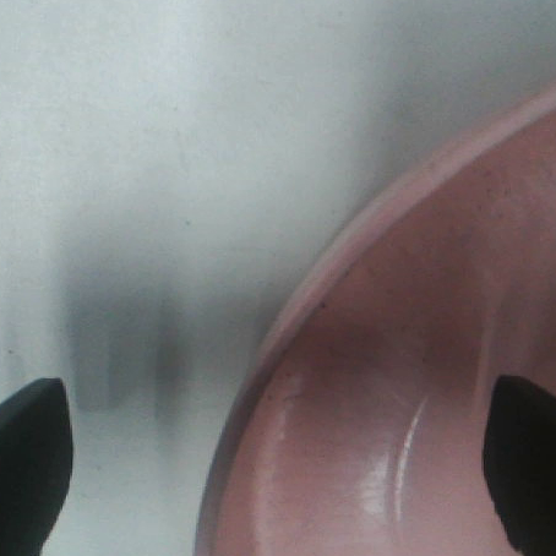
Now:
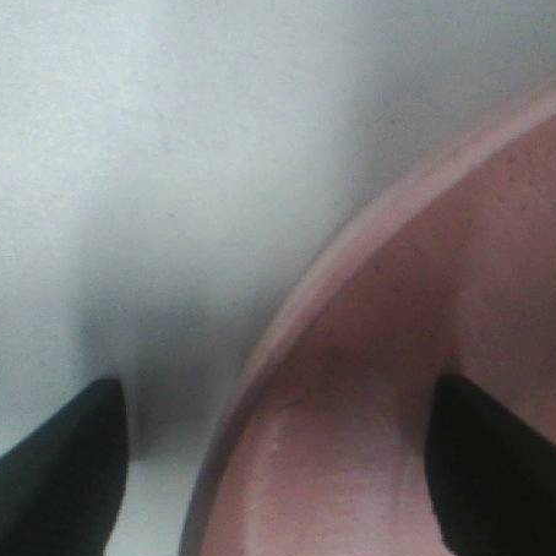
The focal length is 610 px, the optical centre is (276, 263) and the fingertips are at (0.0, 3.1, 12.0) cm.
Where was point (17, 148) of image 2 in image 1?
[54, 163]
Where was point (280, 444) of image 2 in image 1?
[286, 434]
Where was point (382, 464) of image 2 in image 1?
[378, 450]
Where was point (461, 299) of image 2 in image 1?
[449, 296]
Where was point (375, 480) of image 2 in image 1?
[371, 465]
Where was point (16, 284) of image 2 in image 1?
[49, 285]
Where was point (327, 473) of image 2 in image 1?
[329, 462]
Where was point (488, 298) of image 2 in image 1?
[473, 295]
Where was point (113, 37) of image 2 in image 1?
[137, 66]
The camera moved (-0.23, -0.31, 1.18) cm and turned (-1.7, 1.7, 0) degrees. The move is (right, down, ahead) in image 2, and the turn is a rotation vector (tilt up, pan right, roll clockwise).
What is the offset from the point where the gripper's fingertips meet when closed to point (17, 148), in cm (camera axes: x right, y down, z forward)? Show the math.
Match in image 1: (54, 163)
Lens distortion: small
With the camera's turn undone = (54, 163) rotated by (1.7, -1.7, 0) degrees = (32, 143)
Parallax in x = 32 - 17 = 15 px
Pixels from centre = 32 - 276 = -244 px
Depth = (focal length * move right - pixels from centre * move ahead) / parallax = (610 * (-0.23) - (-244) * 1.18) / 15 = (-140.3 - (-287.92)) / 15 = 147.62 / 15 = 9.8 cm
Right of the camera = (x - centre x) * depth / focal length = (17 - 276) * 9.8 / 610 = -4.2 cm
Down from the camera = (y - centre y) * depth / focal length = (148 - 263) * 9.8 / 610 = -1.8 cm
From the fingertips = (right, down, depth) - fingertips = (-4.2, -1.8, 9.8) - (0.0, 3.1, 12.0) = (-4.2, -4.9, -2.2) cm
Between the fingers? no
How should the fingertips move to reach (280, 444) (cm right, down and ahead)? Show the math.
Match in image 1: (286, 434)
Lens distortion: small
With the camera's turn undone = (286, 434) rotated by (1.7, -1.7, 0) degrees = (268, 415)
Parallax in y = 415 - 444 = -29 px
Pixels from centre = 415 - 263 = 152 px
Depth = (focal length * move down - pixels from centre * move ahead) / parallax = (610 * (-0.31) - 152 * 1.18) / (-29) = (-189.1 - 179.36) / (-29) = -368.46 / (-29) = 12.7 cm
Right of the camera = (x - centre x) * depth / focal length = (280 - 276) * 12.7 / 610 = 0.1 cm
Down from the camera = (y - centre y) * depth / focal length = (444 - 263) * 12.7 / 610 = 3.8 cm
From the fingertips = (right, down, depth) - fingertips = (0.1, 3.8, 12.7) - (0.0, 3.1, 12.0) = (0.1, 0.7, 0.7) cm
Between the fingers? yes
